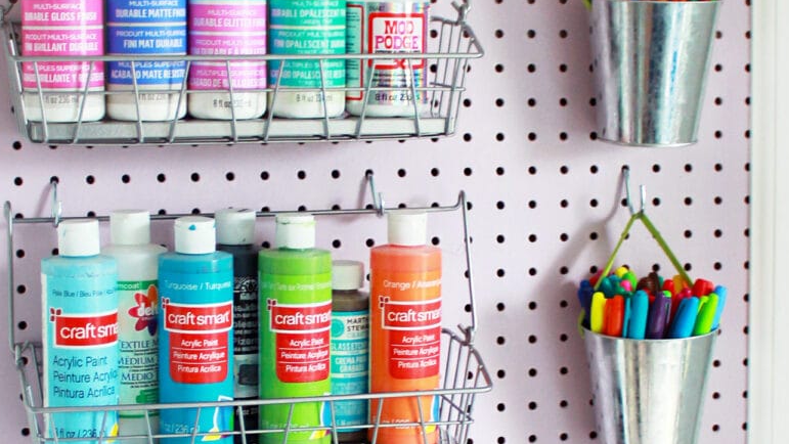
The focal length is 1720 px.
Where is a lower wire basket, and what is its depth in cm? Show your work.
Position in the image: (244, 439)
Opposite edges: (34, 442), (469, 416)
Size in pixels = sqrt((469 - 34)^2 + (442 - 416)^2) = 436 px
True size: about 29.8 cm
Distance from the camera = focal length * true size / size in pixels = 1720 * 29.8 / 436 = 117.6 cm
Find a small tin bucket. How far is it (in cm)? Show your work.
Position in the image: (651, 68)
Opposite edges: (643, 144), (657, 0)
Size in pixels = sqrt((657 - 643)^2 + (144 - 0)^2) = 145 px
True size: about 10.2 cm
Distance from the camera = focal length * true size / size in pixels = 1720 * 10.2 / 145 = 121.0 cm
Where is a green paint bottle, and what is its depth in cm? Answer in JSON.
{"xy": [296, 339], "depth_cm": 115.9}
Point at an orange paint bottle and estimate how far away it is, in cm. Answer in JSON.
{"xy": [405, 330], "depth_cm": 117.9}
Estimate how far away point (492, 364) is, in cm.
129.1
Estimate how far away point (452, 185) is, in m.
1.284
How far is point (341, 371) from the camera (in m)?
1.195
